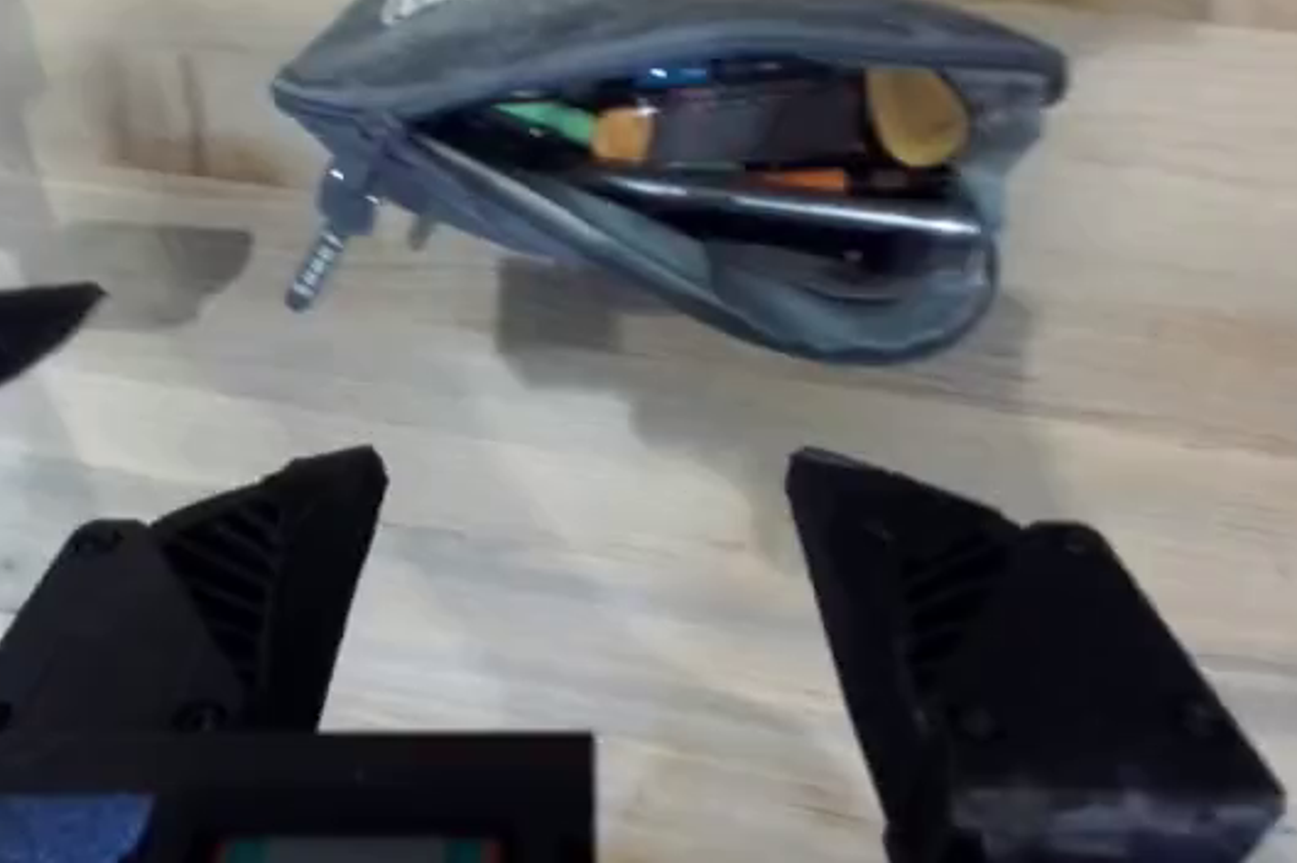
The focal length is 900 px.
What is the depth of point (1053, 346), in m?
0.321
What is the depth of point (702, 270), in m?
0.254
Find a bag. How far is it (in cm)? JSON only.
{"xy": [447, 50], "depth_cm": 24.7}
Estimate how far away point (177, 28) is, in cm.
34.0
